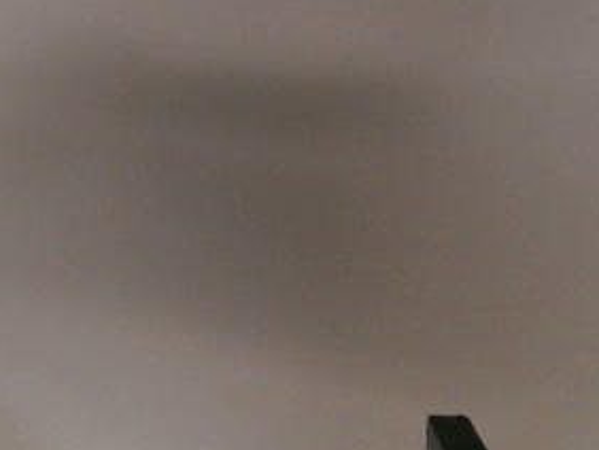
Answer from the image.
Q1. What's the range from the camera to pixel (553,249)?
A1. Depth: 455 mm.

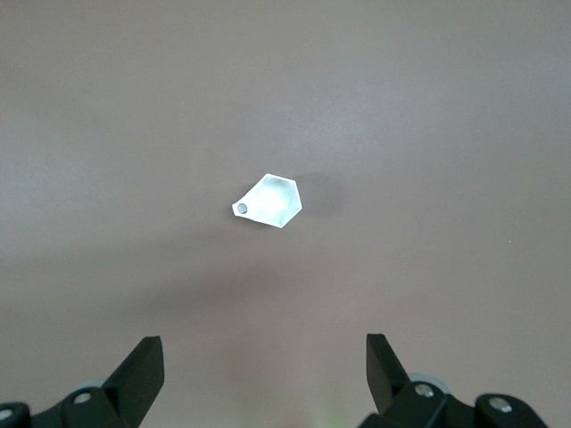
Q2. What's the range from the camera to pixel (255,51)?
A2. Depth: 597 mm.

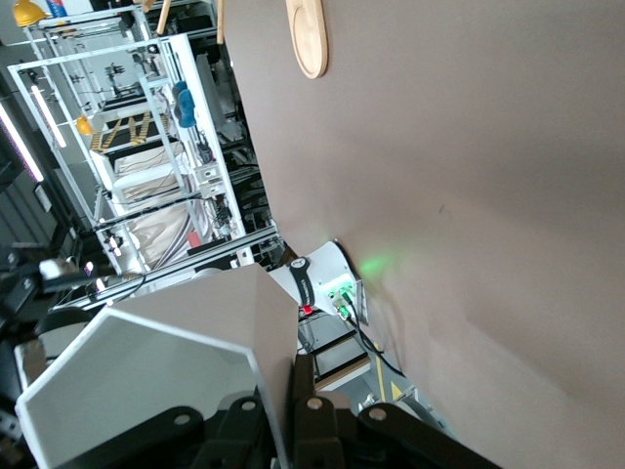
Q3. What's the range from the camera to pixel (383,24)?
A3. Depth: 521 mm.

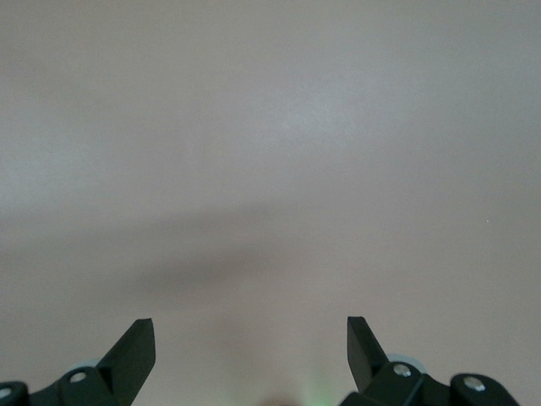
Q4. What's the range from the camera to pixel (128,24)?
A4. Depth: 593 mm.

